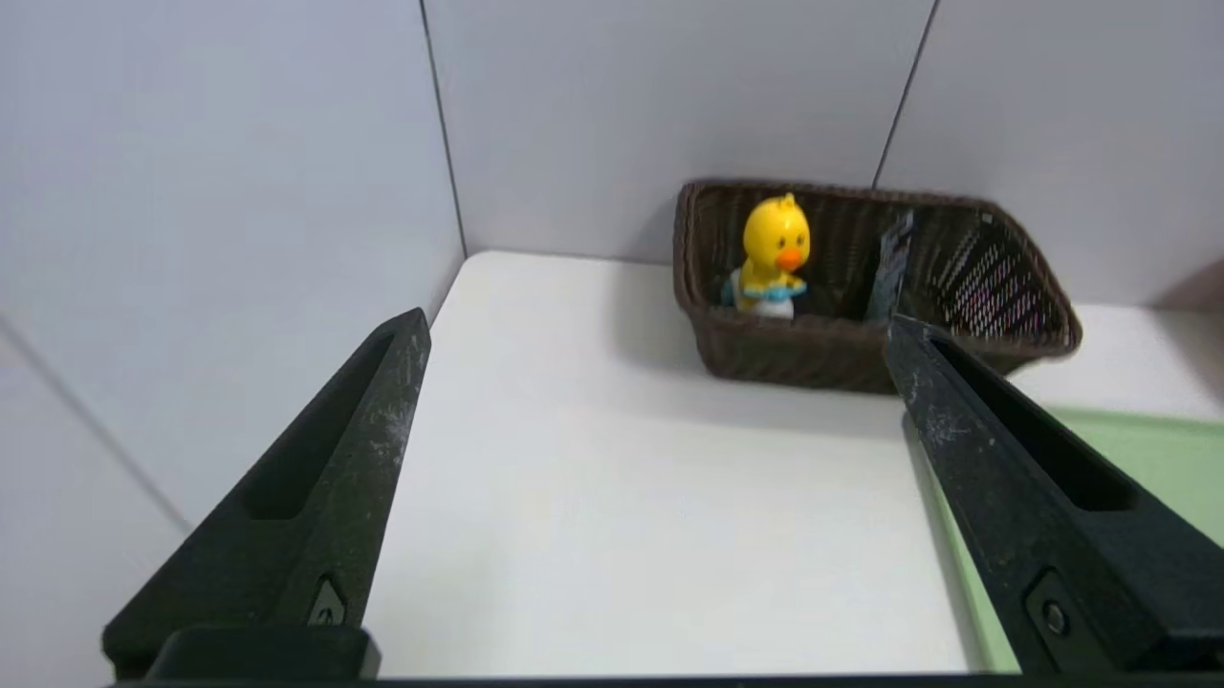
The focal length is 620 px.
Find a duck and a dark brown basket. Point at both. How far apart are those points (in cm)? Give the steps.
Duck: pixel (762, 285), depth ≈ 52.8 cm
Dark brown basket: pixel (979, 290), depth ≈ 54.3 cm
Difference across the image ≈ 19.8 cm
Depth difference = 54.3 - 52.8 = 1.5 cm
Total distance = √(difference across the image² + depth difference²) = √(19.8² + 1.5²) = 19.9 cm
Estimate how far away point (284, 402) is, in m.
0.392
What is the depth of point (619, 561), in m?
0.413
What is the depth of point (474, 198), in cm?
63.0
